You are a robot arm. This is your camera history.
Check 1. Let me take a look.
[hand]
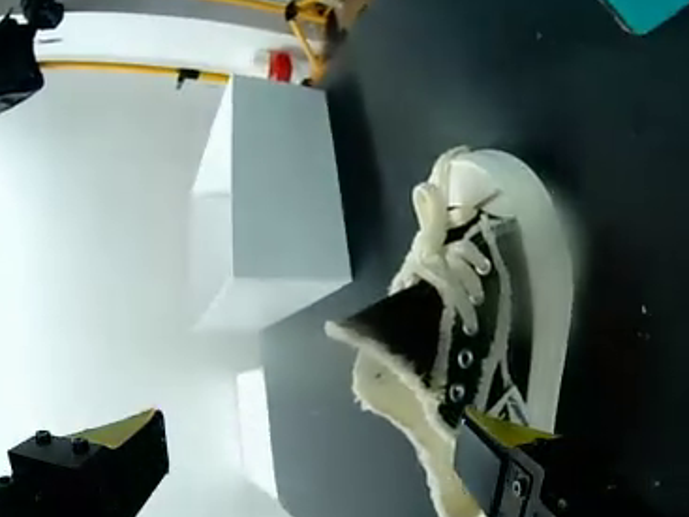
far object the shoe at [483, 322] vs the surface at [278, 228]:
The surface at [278, 228]
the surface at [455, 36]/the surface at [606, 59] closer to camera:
The surface at [606, 59]
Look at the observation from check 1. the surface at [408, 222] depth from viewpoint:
37.6 centimeters
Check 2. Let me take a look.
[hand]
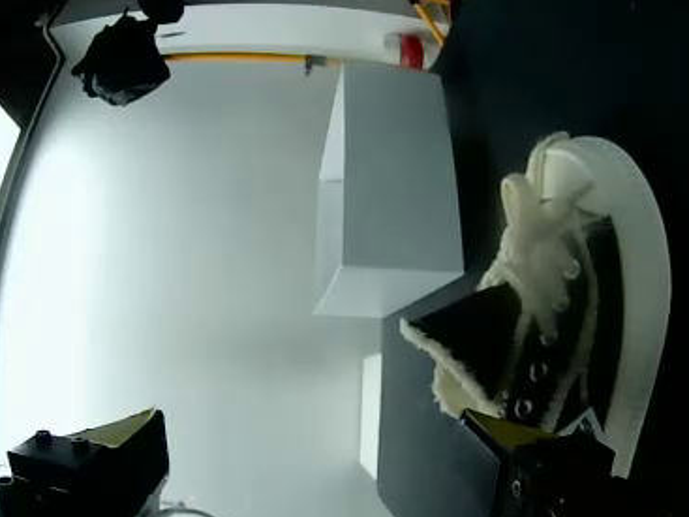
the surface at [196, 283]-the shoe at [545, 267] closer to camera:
The shoe at [545, 267]
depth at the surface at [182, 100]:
185.9 centimeters
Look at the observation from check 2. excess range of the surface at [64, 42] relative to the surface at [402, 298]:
122.0 centimeters
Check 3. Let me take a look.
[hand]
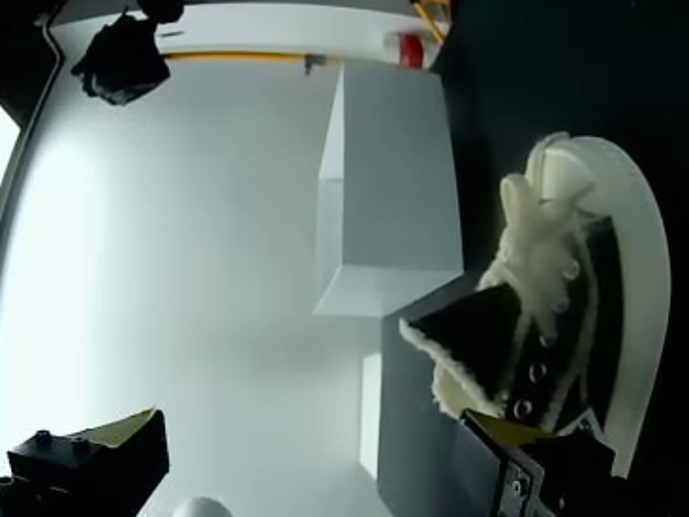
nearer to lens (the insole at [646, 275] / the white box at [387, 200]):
The insole
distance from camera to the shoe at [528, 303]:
17.3 centimeters
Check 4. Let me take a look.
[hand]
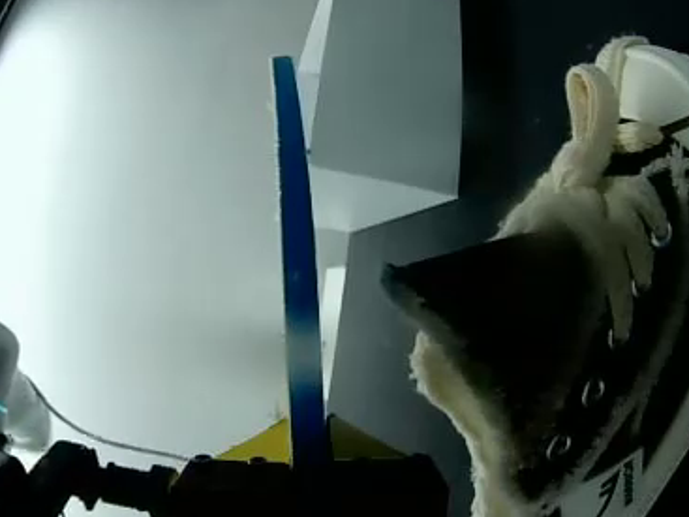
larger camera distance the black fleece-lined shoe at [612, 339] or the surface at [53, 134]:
The surface at [53, 134]
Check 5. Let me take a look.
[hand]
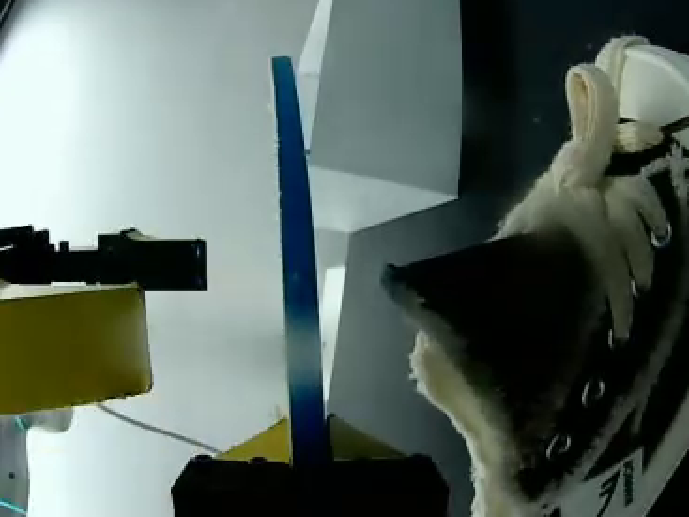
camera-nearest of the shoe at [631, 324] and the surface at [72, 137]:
The shoe at [631, 324]
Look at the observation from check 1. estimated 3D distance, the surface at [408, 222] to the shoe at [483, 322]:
18.6 centimeters
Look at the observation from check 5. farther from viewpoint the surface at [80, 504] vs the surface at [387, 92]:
The surface at [80, 504]
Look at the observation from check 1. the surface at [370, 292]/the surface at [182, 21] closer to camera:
The surface at [370, 292]
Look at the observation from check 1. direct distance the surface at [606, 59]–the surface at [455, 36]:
16.0 centimeters
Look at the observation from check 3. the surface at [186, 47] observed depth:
205.5 centimeters
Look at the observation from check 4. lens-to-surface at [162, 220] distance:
144.7 centimeters
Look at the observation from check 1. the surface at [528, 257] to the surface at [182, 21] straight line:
220.5 centimeters
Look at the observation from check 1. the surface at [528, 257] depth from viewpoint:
21.1 centimeters
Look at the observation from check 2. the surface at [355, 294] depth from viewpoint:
54.9 centimeters
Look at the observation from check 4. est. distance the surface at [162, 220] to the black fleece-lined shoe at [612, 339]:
157.9 centimeters
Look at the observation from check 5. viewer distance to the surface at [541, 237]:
10.9 centimeters
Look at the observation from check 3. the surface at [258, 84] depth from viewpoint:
192.1 centimeters
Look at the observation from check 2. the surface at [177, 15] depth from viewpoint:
163.8 centimeters
